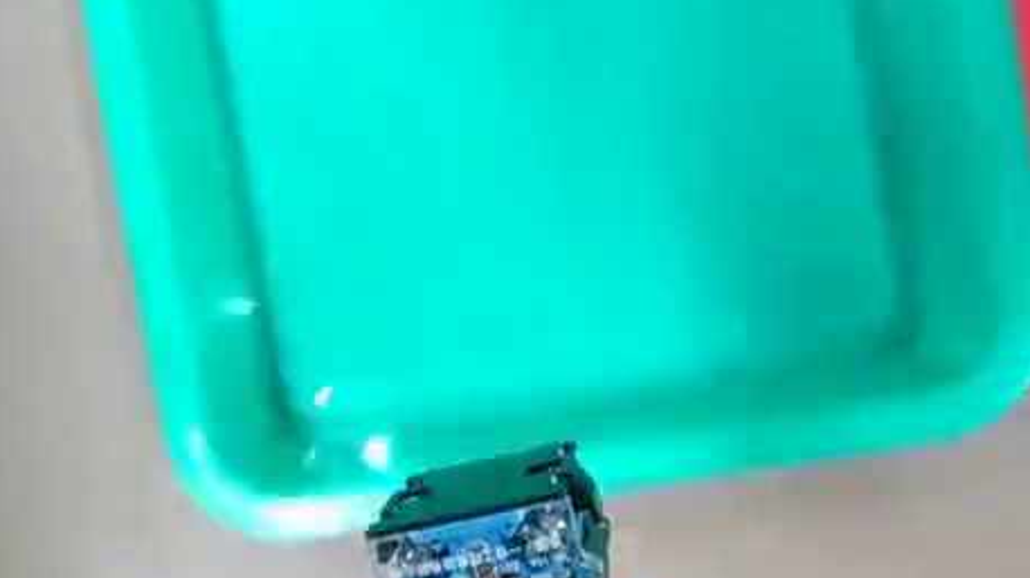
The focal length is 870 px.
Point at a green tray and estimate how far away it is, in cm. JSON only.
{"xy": [579, 106], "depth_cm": 27.9}
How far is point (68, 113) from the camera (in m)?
0.301
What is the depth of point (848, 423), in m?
0.247
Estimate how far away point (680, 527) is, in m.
0.284
